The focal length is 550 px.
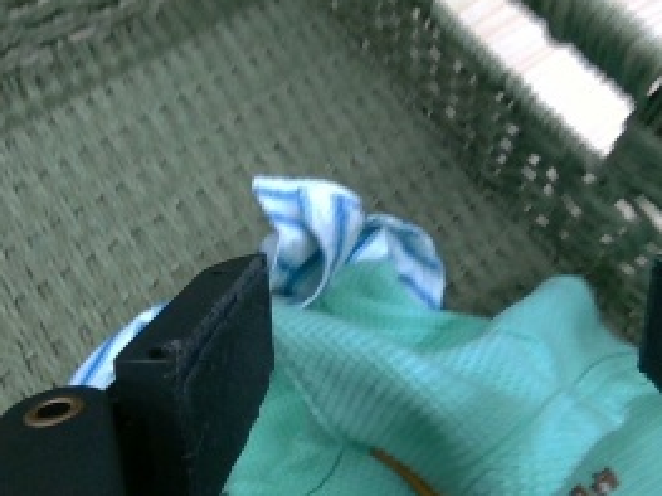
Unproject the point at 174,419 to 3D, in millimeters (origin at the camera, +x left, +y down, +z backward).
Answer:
(19, 21, -70)

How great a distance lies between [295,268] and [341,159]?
0.253 ft

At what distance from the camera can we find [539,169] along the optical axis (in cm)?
18.2

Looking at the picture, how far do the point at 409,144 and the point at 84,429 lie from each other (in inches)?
7.87

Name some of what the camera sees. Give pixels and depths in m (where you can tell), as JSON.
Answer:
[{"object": "blue-and-white striped cloth", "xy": [325, 227]}, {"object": "green woven basket", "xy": [66, 142], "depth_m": 0.271}, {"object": "mint-green garment", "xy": [469, 416], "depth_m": 0.127}]

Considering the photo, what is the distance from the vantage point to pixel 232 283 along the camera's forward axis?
0.089 meters

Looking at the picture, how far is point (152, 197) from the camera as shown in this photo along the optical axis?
25.1cm

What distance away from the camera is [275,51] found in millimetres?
275

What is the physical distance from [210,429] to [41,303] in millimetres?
189

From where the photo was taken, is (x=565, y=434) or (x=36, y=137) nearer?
(x=565, y=434)

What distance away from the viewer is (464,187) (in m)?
0.229

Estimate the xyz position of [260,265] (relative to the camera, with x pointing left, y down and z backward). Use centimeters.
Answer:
(1.2, 0.3, -9.7)

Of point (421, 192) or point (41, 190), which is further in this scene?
point (41, 190)

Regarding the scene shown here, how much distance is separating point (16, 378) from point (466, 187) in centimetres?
19.2

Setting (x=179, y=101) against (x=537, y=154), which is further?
(x=179, y=101)

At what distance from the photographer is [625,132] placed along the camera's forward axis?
0.430ft

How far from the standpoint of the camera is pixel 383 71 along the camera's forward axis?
0.258 m

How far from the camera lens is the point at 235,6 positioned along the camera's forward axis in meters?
0.292
